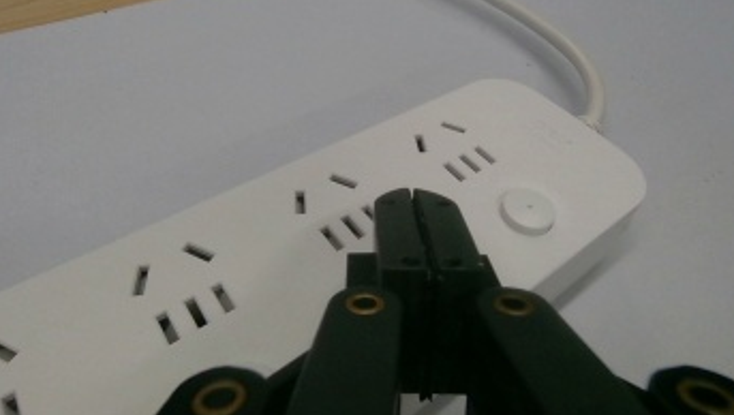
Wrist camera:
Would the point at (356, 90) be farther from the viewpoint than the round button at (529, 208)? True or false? true
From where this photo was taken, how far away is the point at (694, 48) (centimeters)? Looks like 24.8 centimeters.
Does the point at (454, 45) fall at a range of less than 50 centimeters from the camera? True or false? true
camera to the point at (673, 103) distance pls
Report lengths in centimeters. Close to 21.5 centimeters.
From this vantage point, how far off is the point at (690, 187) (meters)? About 0.181 meters from the camera.
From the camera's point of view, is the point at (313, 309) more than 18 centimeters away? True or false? false
